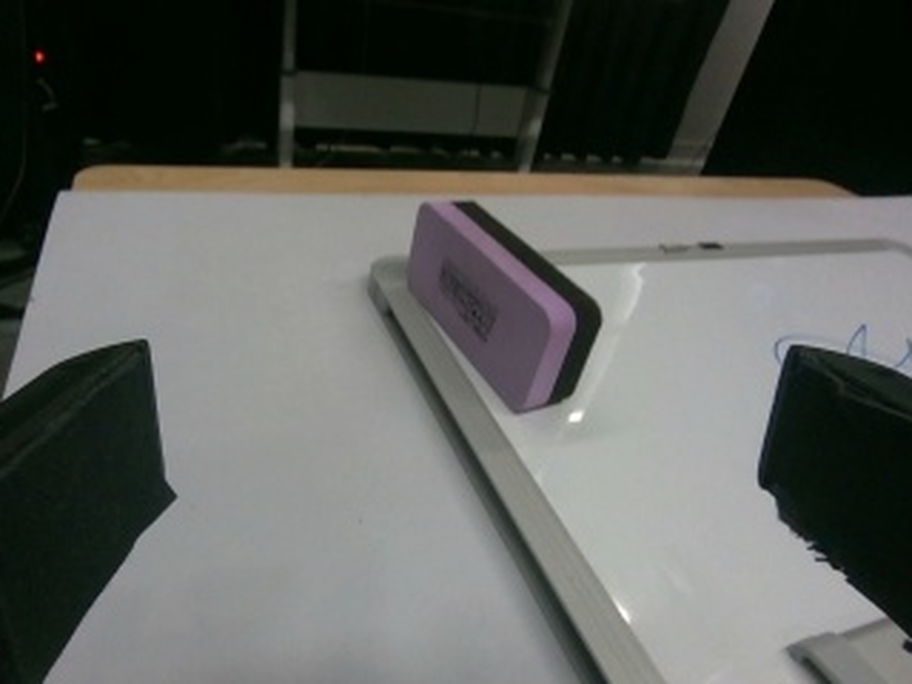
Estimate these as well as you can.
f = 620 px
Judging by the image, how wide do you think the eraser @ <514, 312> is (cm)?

I'd say 5.7 cm.

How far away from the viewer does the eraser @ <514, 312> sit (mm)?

The depth is 248 mm.

